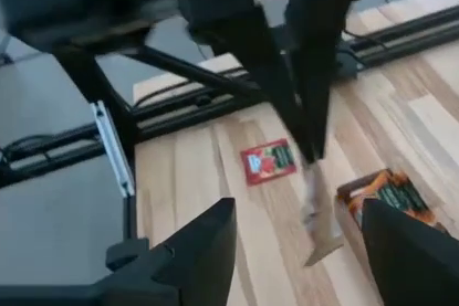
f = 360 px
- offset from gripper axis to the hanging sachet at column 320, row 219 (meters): right by 0.014, down by 0.029
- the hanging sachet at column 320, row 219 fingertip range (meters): 0.052
